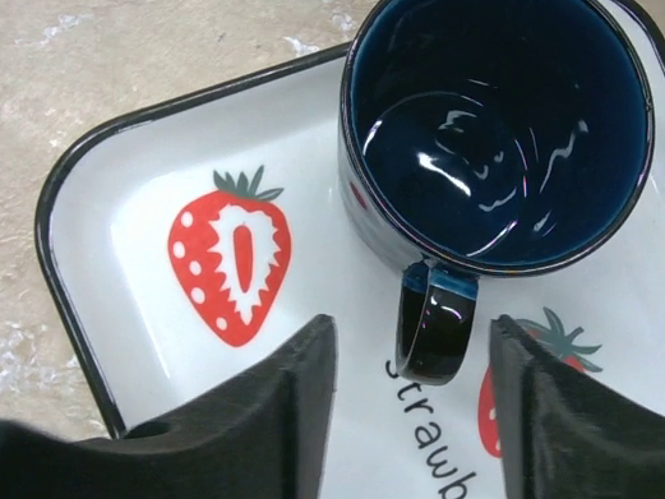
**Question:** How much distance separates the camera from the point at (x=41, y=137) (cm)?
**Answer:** 23.1 centimetres

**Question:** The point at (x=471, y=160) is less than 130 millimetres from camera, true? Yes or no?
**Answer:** no

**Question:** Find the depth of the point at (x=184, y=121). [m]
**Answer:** 0.218 metres

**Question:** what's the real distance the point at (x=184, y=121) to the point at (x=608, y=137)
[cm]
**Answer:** 15.0 centimetres

